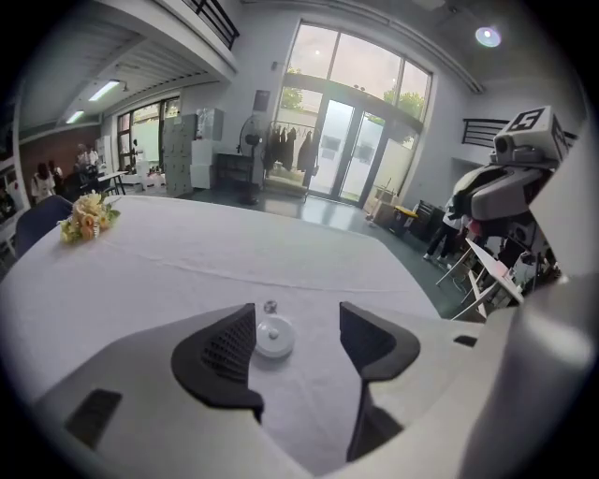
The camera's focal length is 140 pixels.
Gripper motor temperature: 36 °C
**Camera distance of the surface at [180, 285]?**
0.16 meters

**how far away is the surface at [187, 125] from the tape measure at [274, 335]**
4.00 meters

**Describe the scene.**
A gripper with dark fingers is held over a table with a white cloth, with a small round white object between the fingers. Flowers lie on the left side of the table, and part of another robot arm is on the right. Behind is a large room with tall windows, glass doors, lockers, hanging clothes and a few people.

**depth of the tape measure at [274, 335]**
0.14 meters

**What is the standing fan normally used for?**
Moving air to cool people

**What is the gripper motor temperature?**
36 °C

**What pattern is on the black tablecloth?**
The tablecloth is white and looks plain.

